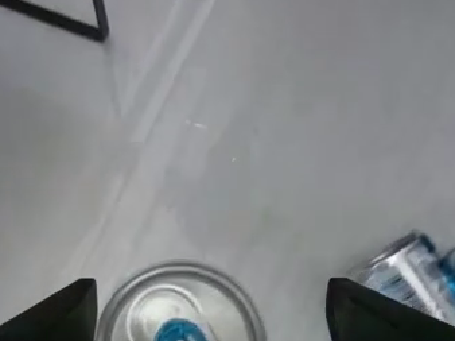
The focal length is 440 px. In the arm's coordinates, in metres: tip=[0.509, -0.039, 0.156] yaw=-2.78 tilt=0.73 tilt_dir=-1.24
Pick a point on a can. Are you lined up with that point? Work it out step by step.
Can: pixel (181, 337)
Spot straight below the gripper: (199, 312)
Gap right in the picture ≈ -0.006 m
Gap up in the picture ≈ -0.007 m
Picture right, in the arm's axes = (cos(yaw), sin(yaw)) = (cos(-2.78), sin(-2.78)) = (-0.935, -0.354)
Picture up, in the arm's axes = (-sin(yaw), cos(yaw)) = (0.354, -0.935)
Move = gap right * picture right + gap up * picture up = -0.006 * (-0.935, -0.354) + (-0.007) * (0.354, -0.935) = (0.003, 0.009) m
Goal = tip + move = (0.509, -0.039) + (0.003, 0.009) = (0.512, -0.030) m
Length of the move = sqrt(0.003^2 + 0.009^2) = 0.009 m
Lined up (within 0.02 m)? 0.009 < 0.02, so yes
